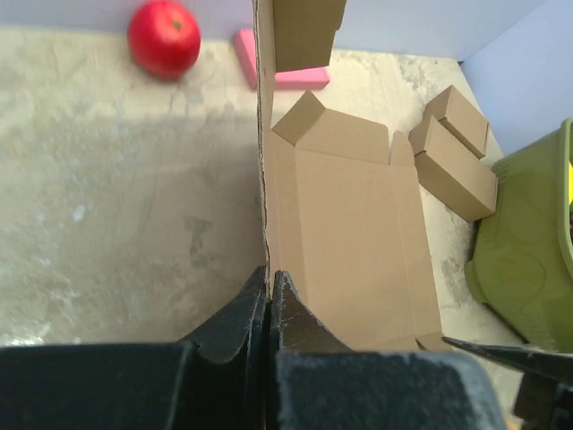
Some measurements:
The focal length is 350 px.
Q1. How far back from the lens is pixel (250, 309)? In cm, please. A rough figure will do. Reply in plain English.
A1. 10 centimeters or so.

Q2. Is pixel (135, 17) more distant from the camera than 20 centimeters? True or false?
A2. True

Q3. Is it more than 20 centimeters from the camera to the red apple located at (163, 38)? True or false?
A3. True

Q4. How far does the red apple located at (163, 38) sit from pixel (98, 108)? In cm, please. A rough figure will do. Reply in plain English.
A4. Estimated: 10 centimeters.

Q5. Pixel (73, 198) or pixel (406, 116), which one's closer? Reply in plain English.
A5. Pixel (73, 198) sits closer.

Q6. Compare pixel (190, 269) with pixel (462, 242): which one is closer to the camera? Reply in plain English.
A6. Pixel (190, 269) is the nearer one.

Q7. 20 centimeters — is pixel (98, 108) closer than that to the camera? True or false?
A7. False

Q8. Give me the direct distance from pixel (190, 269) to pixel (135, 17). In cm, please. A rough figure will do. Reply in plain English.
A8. The distance is about 27 centimeters.

